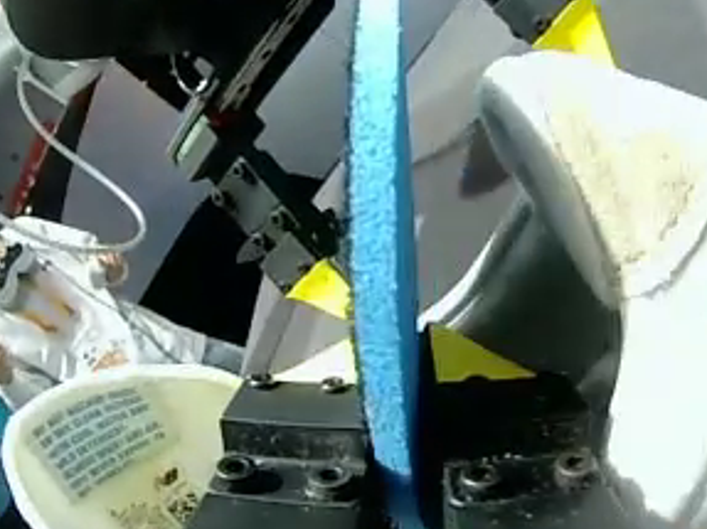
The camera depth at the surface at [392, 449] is eight centimetres.
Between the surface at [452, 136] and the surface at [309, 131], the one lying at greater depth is the surface at [309, 131].
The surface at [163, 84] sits two hundred forty-six centimetres from the camera.
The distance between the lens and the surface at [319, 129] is two hundred fifty-three centimetres.
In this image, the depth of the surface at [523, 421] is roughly eight centimetres.
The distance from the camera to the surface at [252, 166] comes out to seventeen centimetres.
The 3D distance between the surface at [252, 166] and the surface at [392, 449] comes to twelve centimetres.
